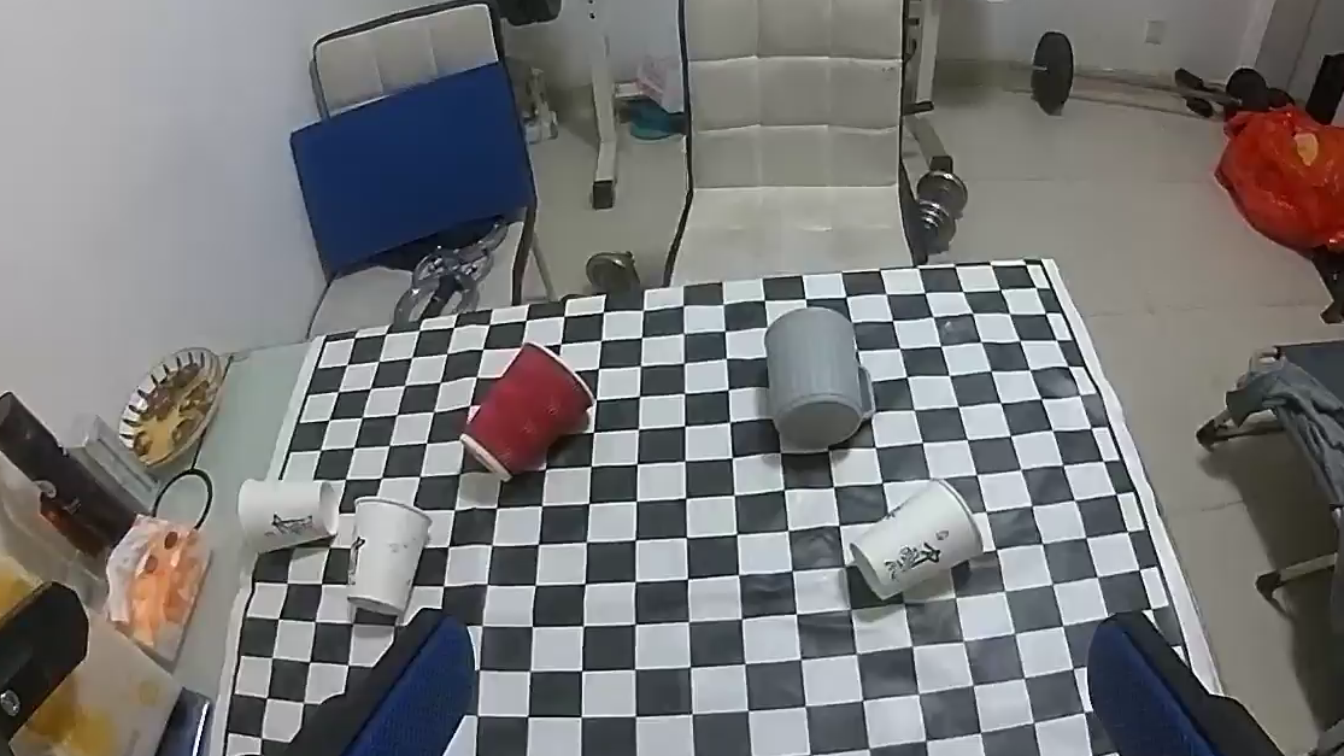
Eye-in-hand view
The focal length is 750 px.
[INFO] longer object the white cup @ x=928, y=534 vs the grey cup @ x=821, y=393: the grey cup
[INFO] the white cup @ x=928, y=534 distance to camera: 577 millimeters
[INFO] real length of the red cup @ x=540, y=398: 119 millimeters
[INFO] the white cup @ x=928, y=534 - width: 65 millimeters
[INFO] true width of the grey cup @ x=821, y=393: 86 millimeters
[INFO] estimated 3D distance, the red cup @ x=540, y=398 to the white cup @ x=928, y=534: 363 millimeters
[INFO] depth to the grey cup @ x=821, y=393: 644 millimeters
